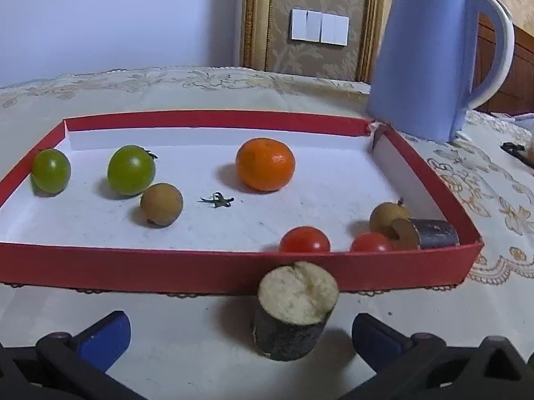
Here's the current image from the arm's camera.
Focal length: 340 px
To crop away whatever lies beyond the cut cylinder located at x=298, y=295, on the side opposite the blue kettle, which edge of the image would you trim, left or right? Left.
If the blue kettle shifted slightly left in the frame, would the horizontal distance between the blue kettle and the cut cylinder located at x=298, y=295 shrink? Yes.
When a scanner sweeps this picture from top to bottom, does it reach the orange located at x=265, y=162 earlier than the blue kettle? No.
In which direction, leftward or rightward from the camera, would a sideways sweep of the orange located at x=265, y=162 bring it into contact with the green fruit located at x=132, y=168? Leftward.
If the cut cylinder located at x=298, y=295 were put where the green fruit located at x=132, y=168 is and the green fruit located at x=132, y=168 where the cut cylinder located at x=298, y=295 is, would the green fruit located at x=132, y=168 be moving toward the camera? Yes.
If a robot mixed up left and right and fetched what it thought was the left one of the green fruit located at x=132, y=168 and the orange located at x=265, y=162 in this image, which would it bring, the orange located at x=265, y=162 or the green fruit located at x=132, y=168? The orange.
